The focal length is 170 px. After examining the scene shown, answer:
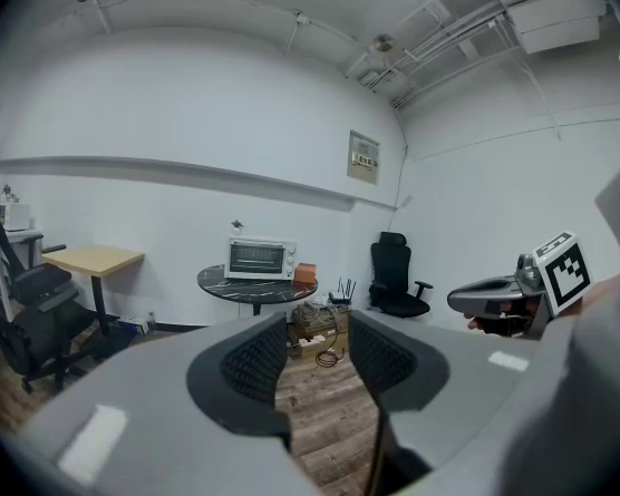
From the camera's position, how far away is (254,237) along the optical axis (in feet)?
3.155

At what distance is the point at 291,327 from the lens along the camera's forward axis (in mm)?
1628

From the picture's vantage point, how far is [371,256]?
6.275 ft

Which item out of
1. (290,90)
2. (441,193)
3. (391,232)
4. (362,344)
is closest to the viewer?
(362,344)

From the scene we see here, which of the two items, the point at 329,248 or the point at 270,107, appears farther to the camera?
the point at 329,248

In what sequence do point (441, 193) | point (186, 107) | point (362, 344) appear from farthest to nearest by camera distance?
point (441, 193) → point (186, 107) → point (362, 344)

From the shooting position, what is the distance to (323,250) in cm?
177.9

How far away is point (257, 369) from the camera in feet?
0.286

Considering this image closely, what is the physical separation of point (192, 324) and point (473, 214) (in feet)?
9.375

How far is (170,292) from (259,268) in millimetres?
984

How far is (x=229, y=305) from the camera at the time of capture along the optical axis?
1.470 meters

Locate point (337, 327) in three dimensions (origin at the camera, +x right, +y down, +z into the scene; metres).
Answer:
(0.252, 0.765, 1.538)

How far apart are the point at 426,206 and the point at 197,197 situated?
2352mm

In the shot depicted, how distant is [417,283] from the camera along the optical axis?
1659mm

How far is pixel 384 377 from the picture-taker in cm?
7.2

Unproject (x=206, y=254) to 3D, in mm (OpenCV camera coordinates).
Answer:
(-882, 69, 1338)

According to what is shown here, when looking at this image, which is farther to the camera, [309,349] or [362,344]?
[309,349]

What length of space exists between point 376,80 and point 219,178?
7.515 ft

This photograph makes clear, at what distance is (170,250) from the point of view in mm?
1208

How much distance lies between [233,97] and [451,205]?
2373mm

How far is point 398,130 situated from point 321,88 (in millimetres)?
1255

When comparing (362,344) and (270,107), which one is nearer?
(362,344)

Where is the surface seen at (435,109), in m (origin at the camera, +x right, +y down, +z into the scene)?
(1.603, -1.765, 1.403)
